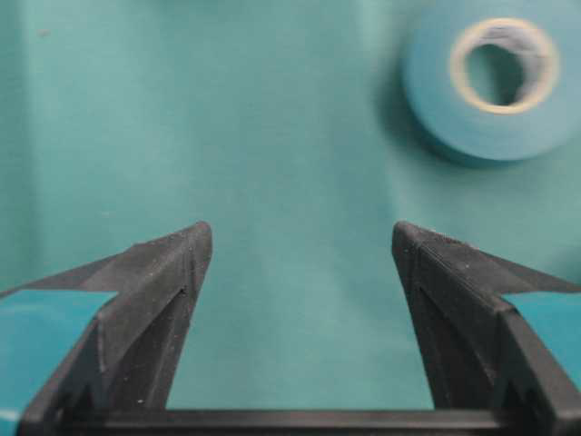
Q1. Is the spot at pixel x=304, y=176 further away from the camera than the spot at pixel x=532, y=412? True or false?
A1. true

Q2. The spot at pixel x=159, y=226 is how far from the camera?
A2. roughly 0.228 meters

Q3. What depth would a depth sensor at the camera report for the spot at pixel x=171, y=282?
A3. roughly 0.136 meters

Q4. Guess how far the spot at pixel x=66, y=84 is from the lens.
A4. roughly 0.237 meters

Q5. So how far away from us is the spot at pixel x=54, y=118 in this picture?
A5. roughly 0.236 meters

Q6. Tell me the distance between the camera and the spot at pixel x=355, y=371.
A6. roughly 0.219 meters

